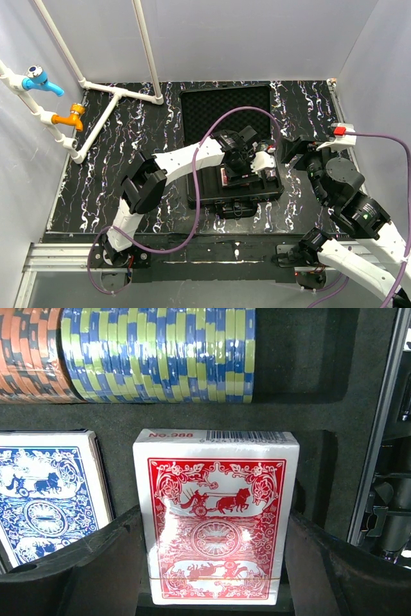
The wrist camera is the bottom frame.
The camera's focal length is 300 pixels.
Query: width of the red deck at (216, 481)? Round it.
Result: It's about 6 centimetres across.
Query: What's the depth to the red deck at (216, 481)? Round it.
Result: The camera is 12 centimetres from the red deck at (216, 481).
